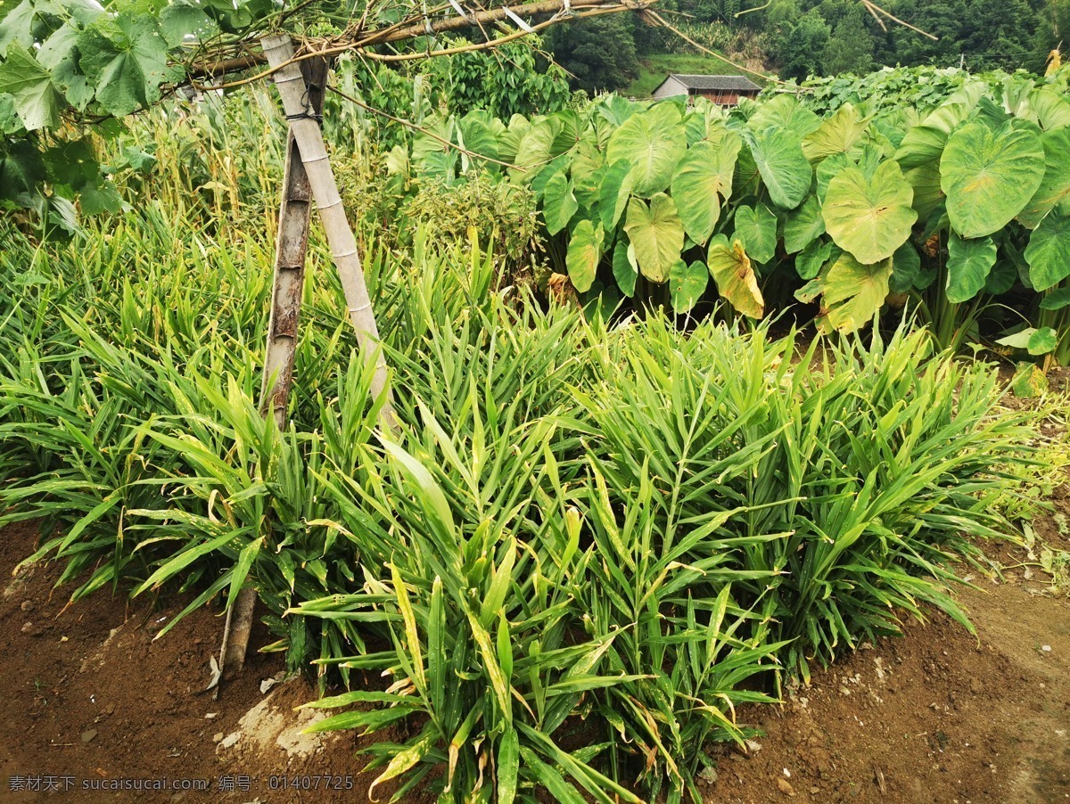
Do you know how wide the large taro leaf seen at 990,176 is?
0.47 meters.

Do you know how wide the bamboo support frame seen at 332,212 is?
0.06 meters.

Do you know how wide the leaning bamboo stake seen at 277,341 is?
0.08 meters.

I want to know how far the bamboo support frame seen at 332,212 is from the camera.
2.91 meters.

What is the longest dimension of the leaning bamboo stake seen at 277,341?
1.88 meters.

What depth does the camera see the leaning bamboo stake seen at 277,341 at?
2.98 meters.

